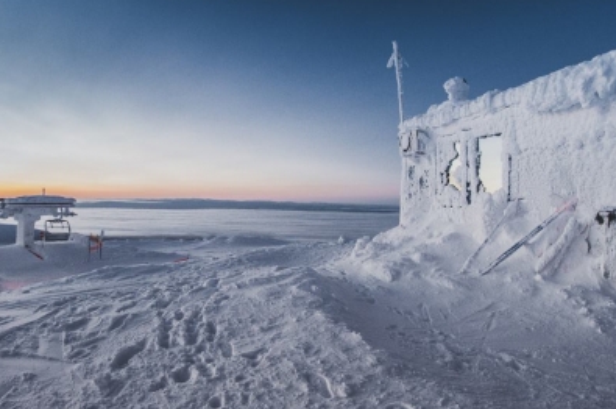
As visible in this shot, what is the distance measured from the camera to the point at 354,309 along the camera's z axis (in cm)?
590

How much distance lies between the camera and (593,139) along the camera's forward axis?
7303mm

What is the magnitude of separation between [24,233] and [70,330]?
12.7 metres

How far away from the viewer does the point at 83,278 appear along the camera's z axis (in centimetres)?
978

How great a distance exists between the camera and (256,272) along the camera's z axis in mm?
8538

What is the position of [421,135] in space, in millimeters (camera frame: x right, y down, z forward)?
(3293, -1991, 11318)

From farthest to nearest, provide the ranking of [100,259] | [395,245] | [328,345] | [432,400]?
[100,259] > [395,245] > [328,345] > [432,400]

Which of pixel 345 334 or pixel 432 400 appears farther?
pixel 345 334

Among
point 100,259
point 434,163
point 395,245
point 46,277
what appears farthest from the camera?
point 100,259

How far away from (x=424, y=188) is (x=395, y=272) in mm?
5208

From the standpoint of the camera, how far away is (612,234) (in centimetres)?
640

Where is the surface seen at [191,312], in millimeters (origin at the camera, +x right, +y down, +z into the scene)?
(-1806, 1681, 6009)

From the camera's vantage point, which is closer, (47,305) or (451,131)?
(47,305)

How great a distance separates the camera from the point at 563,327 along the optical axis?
559cm

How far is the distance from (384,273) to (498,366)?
2.81m

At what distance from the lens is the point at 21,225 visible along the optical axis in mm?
15676

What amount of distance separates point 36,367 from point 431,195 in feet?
32.3

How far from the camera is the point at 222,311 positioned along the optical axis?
599cm

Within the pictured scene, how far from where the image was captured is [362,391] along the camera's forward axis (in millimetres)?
3873

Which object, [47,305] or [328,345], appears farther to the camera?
[47,305]

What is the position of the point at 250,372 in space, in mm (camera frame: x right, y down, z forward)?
(-635, 1851, 4274)

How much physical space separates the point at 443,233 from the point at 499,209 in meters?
1.24

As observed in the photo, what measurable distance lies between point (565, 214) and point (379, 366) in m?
5.39
